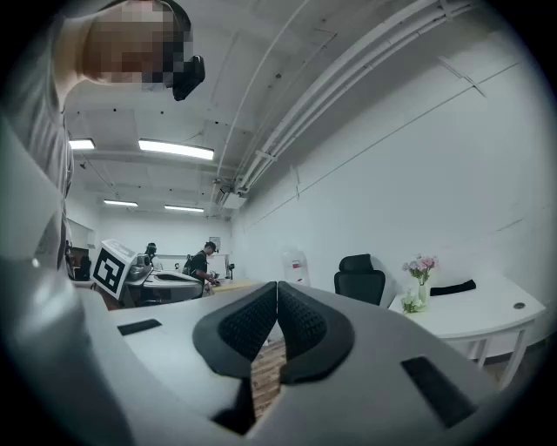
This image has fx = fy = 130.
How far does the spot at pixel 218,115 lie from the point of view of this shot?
The distance from the camera to the spot at pixel 218,115 is 73.5 inches.
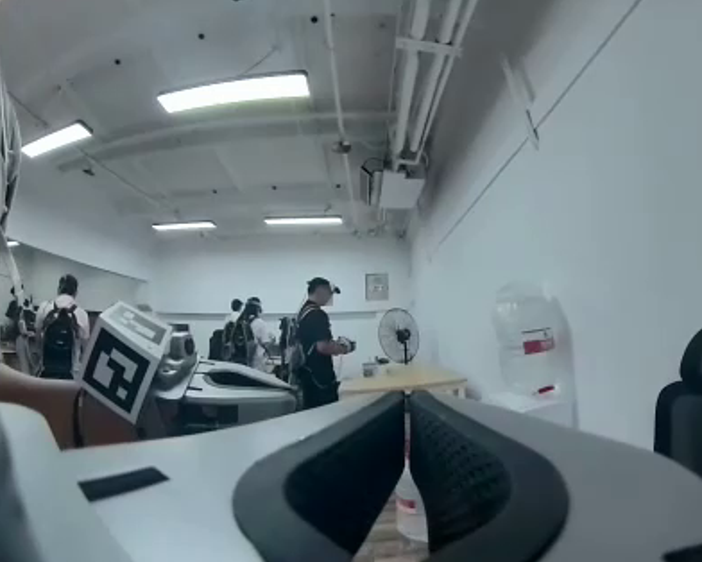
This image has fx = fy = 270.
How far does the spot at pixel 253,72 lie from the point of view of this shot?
The distance from the camera to the spot at pixel 253,72 is 90.9 inches.
